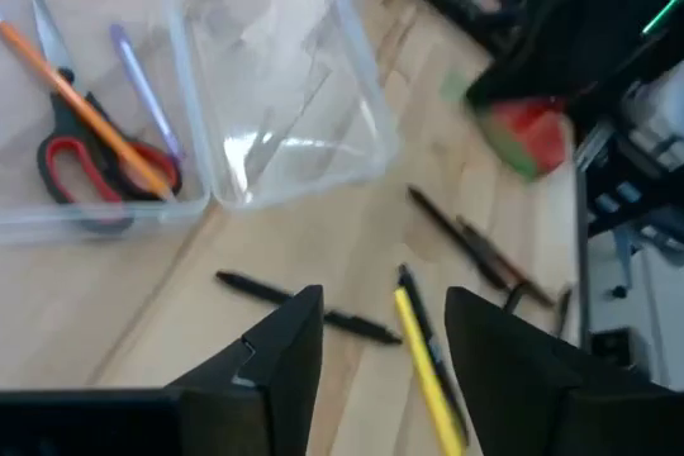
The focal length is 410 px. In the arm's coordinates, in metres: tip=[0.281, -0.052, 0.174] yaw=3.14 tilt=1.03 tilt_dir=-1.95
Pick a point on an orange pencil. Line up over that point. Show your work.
Orange pencil: at (79, 103)
Spot straight below the gripper: (211, 405)
Error right in the picture ≈ -0.118 m
Error up in the picture ≈ 0.166 m
Picture right, in the arm's axes = (cos(yaw), sin(yaw)) = (cos(3.14), sin(3.14)) = (-1.000, 0.002)
Picture up, in the arm's axes = (-sin(yaw), cos(yaw)) = (-0.002, -1.000)
Move = error right × picture right + error up × picture up = -0.118 × (-1.000, 0.002) + 0.166 × (-0.002, -1.000) = (0.118, -0.166) m
Goal = tip + move = (0.281, -0.052) + (0.118, -0.166) = (0.399, -0.218) m
Distance to move = √(0.118² + (-0.166)²) = 0.204 m
Lined up already (within 0.02 m)? 0.204 ≥ 0.02, so no
